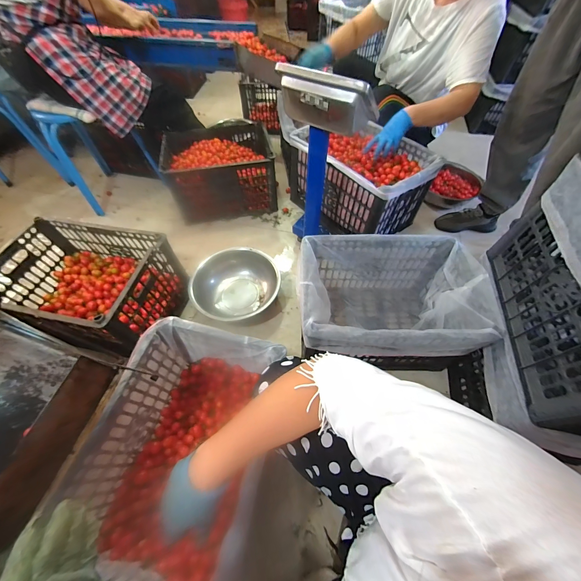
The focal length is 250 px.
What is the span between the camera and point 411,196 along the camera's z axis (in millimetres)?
919

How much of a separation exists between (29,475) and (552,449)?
101.2 cm

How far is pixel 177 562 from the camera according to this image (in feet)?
1.589

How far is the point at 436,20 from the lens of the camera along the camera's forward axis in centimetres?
87.4

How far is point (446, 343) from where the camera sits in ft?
2.112

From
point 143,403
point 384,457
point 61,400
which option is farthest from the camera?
point 143,403

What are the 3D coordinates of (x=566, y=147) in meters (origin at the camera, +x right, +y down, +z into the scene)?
(0.796, -0.414, 0.713)

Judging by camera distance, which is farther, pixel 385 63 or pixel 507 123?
pixel 385 63

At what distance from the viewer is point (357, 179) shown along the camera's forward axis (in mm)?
816

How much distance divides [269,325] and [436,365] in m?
0.600

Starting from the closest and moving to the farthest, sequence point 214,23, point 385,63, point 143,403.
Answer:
point 143,403
point 385,63
point 214,23

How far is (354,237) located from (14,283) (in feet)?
3.625

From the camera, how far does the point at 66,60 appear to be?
87.4 cm

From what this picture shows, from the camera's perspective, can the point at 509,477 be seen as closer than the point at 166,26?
Yes

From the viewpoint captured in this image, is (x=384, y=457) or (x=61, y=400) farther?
(x=61, y=400)

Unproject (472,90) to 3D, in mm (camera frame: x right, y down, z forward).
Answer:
(601, -659, 815)

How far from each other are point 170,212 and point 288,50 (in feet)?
3.427

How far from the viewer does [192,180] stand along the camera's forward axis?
1053 mm

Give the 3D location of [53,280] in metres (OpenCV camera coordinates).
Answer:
(-0.867, -0.037, 0.903)

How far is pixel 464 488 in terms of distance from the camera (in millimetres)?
156

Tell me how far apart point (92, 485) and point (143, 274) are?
1.658 ft

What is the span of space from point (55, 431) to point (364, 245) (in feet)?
2.678

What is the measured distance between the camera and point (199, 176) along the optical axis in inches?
41.12
